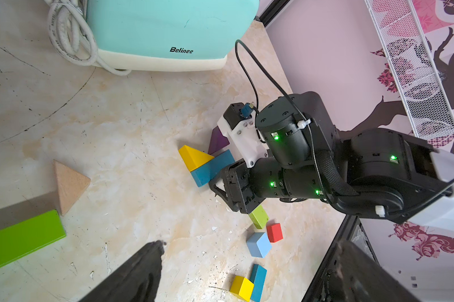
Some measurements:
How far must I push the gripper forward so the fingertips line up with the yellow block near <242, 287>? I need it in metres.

0.113 m

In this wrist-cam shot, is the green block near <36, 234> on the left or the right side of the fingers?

left

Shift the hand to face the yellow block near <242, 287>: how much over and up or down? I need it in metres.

0.007 m left, 0.241 m down

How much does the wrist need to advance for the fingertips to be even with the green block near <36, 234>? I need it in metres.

0.062 m

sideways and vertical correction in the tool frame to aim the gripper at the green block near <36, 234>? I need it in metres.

0.200 m left, 0.064 m down

